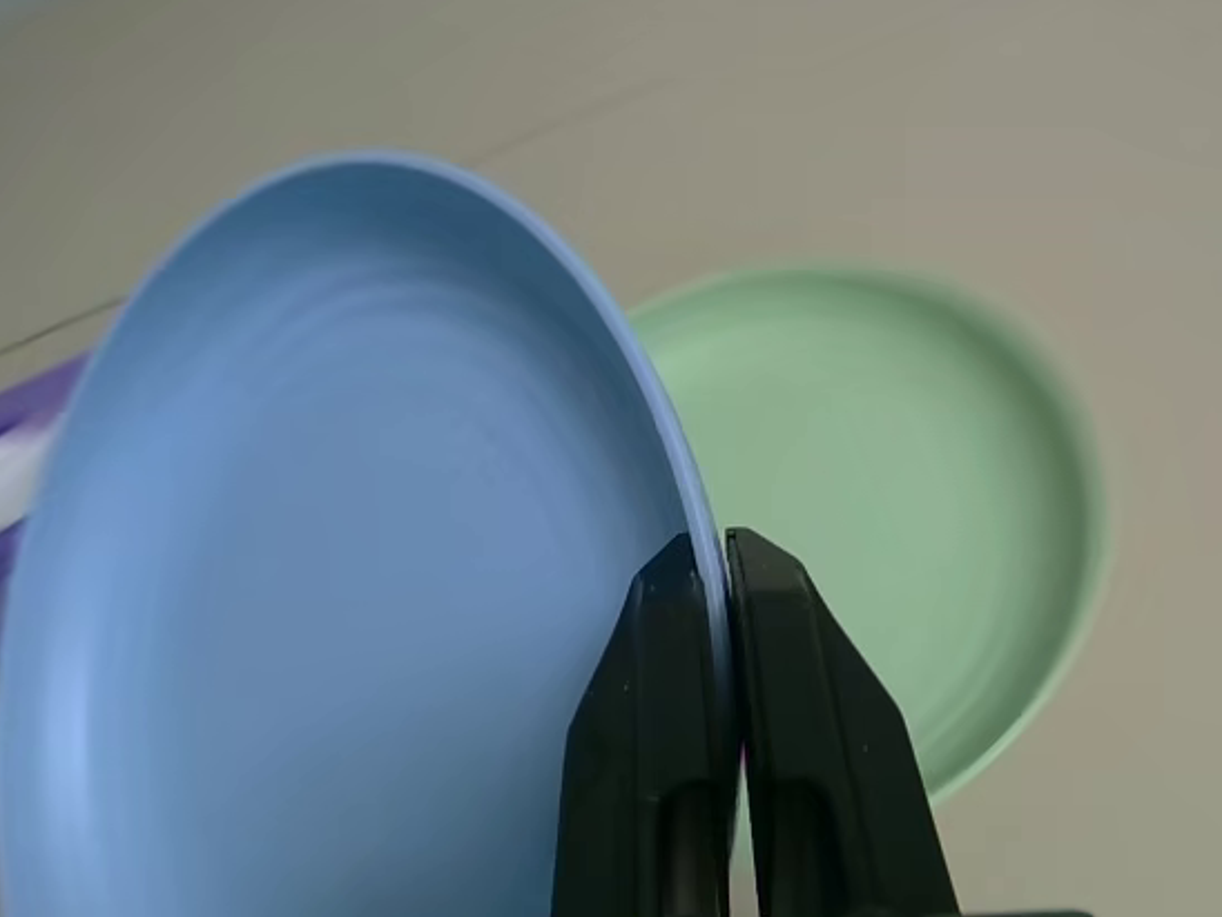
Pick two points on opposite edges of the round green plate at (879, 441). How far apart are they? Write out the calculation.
True size ≈ 15.8 cm
Opposite edges: (751, 273), (1058, 676)
Size in pixels = √((1058 - 751)² + (676 - 273)²) = 507 px
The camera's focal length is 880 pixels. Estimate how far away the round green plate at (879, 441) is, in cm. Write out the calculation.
Distance = focal length × true size / size in pixels = 880 × 15.8 / 507 = 27.4 cm
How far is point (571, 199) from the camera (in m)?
0.38
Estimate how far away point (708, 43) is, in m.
0.41
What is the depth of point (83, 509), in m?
0.20
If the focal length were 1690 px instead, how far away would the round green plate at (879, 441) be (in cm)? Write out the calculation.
Distance = focal length × true size / size in pixels = 1690 × 15.8 / 507 = 52.7 cm
